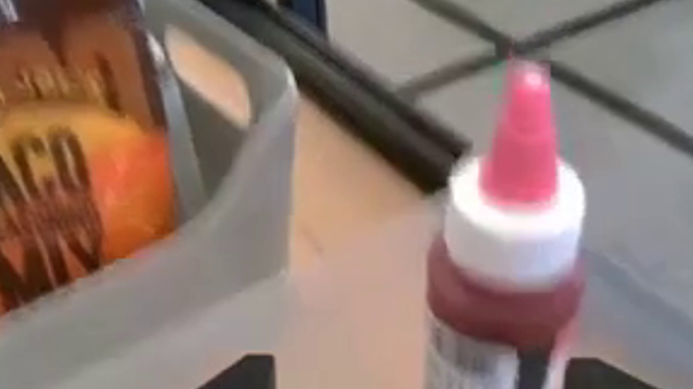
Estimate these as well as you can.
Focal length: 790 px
**Question:** Next: the surface at (213, 177) or the surface at (585, 105), which is closer to the camera?
**Answer:** the surface at (213, 177)

**Question:** Which lies at the greater depth: the surface at (626, 49) or the surface at (15, 56)?
**Answer:** the surface at (626, 49)

**Question:** whats closer to the camera the surface at (358, 114) or the surface at (665, 259)
**Answer:** the surface at (358, 114)

